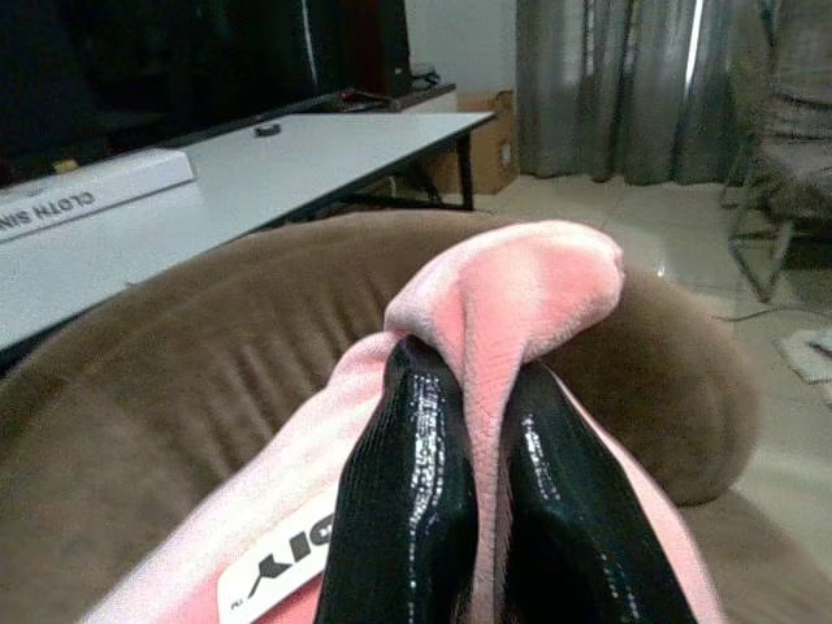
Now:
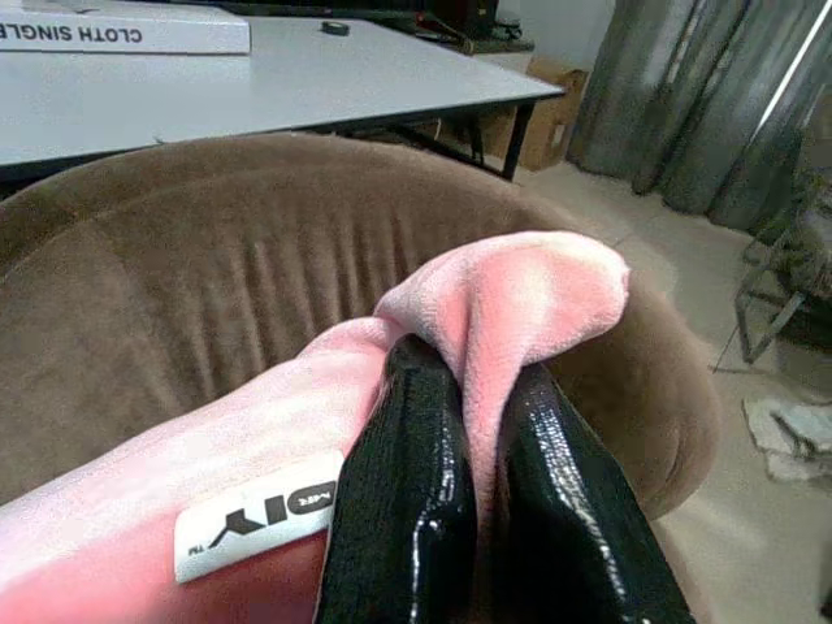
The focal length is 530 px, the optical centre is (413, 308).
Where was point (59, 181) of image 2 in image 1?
[44, 352]
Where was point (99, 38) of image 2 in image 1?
[55, 211]
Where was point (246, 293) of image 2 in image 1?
[249, 398]
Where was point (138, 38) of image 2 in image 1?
[90, 199]
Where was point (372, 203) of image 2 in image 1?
[343, 274]
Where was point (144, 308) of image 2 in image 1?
[155, 445]
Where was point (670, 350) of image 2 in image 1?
[673, 315]
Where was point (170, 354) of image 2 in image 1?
[194, 481]
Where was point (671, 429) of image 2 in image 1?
[704, 391]
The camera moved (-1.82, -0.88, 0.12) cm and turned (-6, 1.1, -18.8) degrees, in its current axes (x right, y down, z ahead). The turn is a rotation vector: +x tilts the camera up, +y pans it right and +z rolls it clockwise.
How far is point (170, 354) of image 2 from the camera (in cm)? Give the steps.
Same point in image 1: (194, 481)
Lens distortion: small
Corrected for the turn = (194, 481) rotated by (6, -1.1, 18.8) degrees = (152, 344)
Disparity in x = 152 - 170 = -18 px
Pixels from centre = 152 - 413 = -261 px
Depth = (focal length * move right - pixels from centre * move ahead) / disparity = (530 * (-1.82) - (-261) * 0.12) / (-18) = (-964.6 - (-31.32)) / (-18) = -933.28 / (-18) = 51.8 cm
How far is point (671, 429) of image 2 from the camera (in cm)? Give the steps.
Same point in image 1: (704, 391)
Lens distortion: small
Corrected for the turn = (704, 391) rotated by (6, -1.1, 18.8) degrees = (654, 420)
Disparity in x = 654 - 671 = -17 px
Pixels from centre = 654 - 413 = 241 px
Depth = (focal length * move right - pixels from centre * move ahead) / disparity = (530 * (-1.82) - 241 * 0.12) / (-17) = (-964.6 - 28.92) / (-17) = -993.52 / (-17) = 58.4 cm
